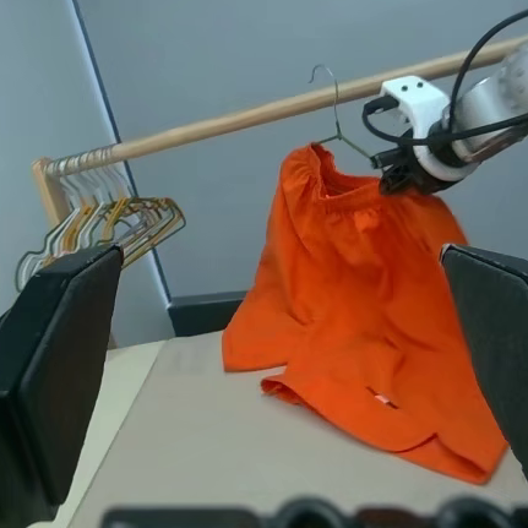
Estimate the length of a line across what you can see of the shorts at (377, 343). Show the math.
Physical span ≈ 25.7 cm
Edge pixels: (340, 429), (441, 200)
Apparent span = √((441 − 340)² + (429 − 200)²) = 250 px
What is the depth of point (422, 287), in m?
0.548
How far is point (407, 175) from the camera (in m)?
0.468
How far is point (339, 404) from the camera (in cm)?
48.6
